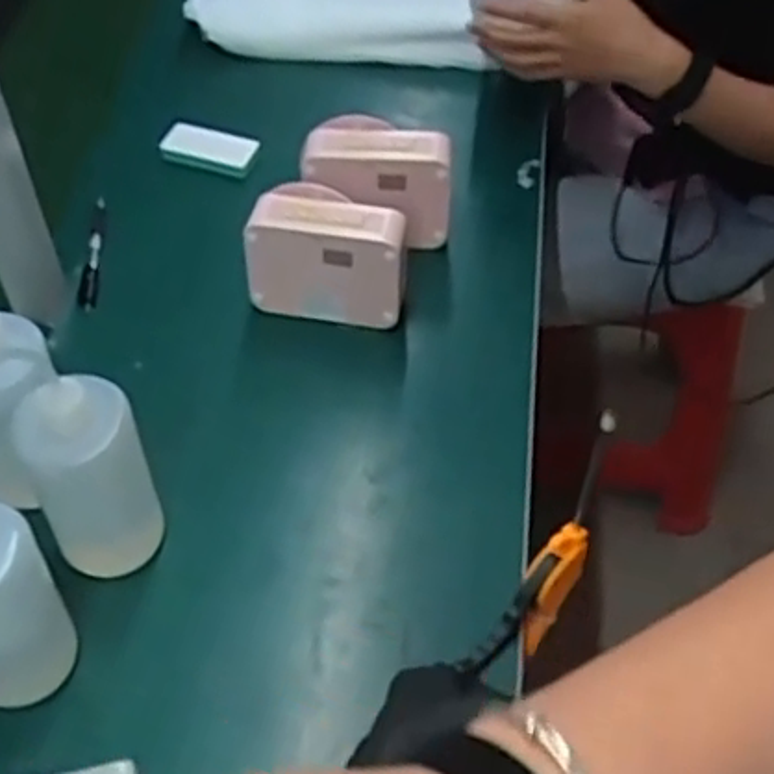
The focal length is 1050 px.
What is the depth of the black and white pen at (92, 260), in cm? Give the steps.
Edge pixels: (102, 196), (85, 309)
Actual size parallel to the image plane ≈ 10.4 cm
Size in the image = √((102 - 85)² + (309 - 196)²) = 114 px
Distance = focal length × actual size / size in the image = 1050 × 10.4 / 114 = 95.8 cm
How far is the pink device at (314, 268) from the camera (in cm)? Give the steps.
Edge pixels: (244, 260), (405, 260)
Actual size parallel to the image plane ≈ 13.5 cm
Size in the image = 405 - 244 = 161 px
Distance = focal length × actual size / size in the image = 1050 × 13.5 / 161 = 88.0 cm
